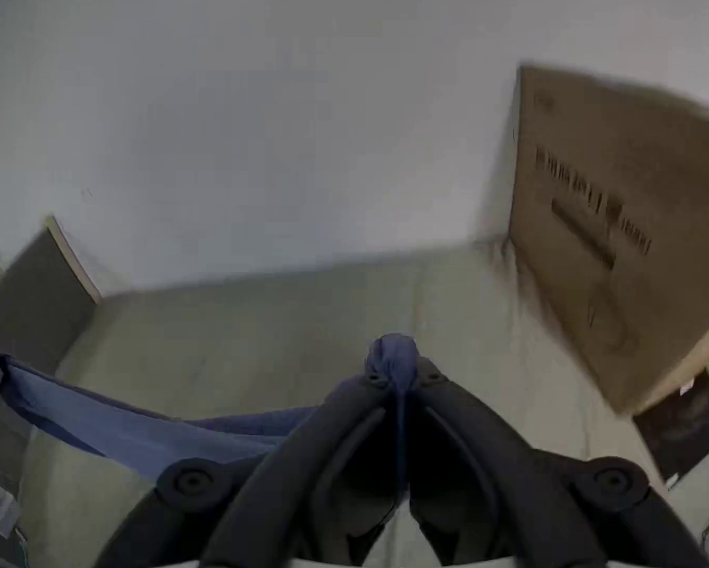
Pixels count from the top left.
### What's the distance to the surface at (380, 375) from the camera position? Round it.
The depth is 10 cm.

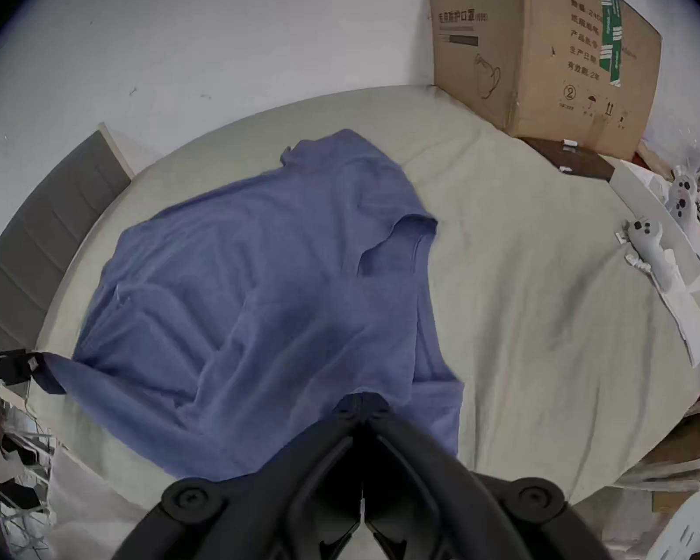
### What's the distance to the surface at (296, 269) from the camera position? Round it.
The depth is 26 cm.

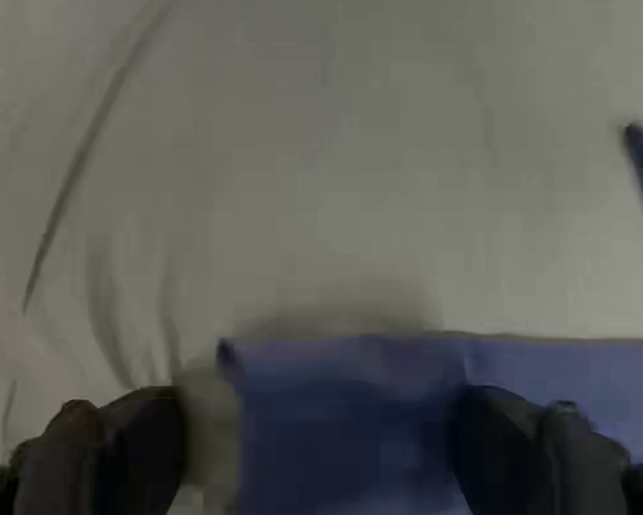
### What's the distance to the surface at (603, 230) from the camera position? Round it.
The depth is 11 cm.

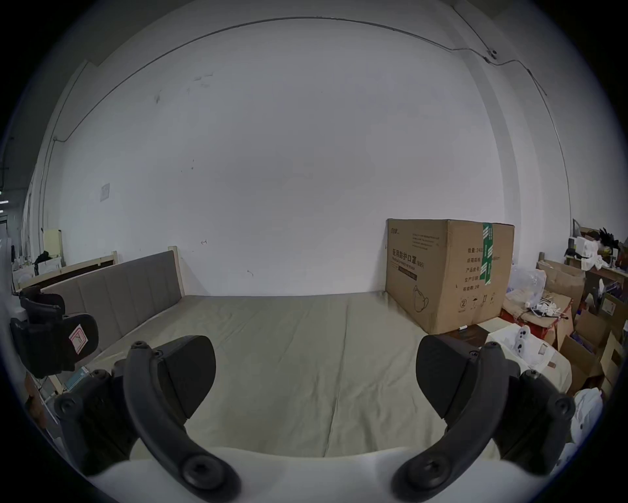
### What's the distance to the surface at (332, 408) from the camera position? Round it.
The depth is 38 cm.

